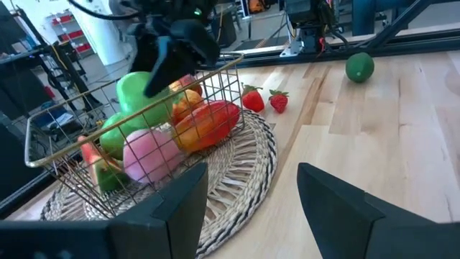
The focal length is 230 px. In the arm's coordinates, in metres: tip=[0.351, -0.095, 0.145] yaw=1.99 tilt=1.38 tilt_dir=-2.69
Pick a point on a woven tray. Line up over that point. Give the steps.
Woven tray: pixel (241, 161)
Spot straight below the gripper: below the picture
Error right in the picture ≈ -0.019 m
Error up in the picture ≈ 0.177 m
Picture right, in the arm's axes = (cos(yaw), sin(yaw)) = (cos(1.99), sin(1.99)) = (-0.407, 0.913)
Picture up, in the arm's axes = (-sin(yaw), cos(yaw)) = (-0.913, -0.407)
Move = error right × picture right + error up × picture up = -0.019 × (-0.407, 0.913) + 0.177 × (-0.913, -0.407) = (-0.154, -0.089) m
Target = tip + move = (0.351, -0.095) + (-0.154, -0.089) = (0.197, -0.184) m
Distance to move = √((-0.154)² + (-0.089)²) = 0.178 m
Already lined up (within 0.02 m)? 0.178 ≥ 0.02, so no
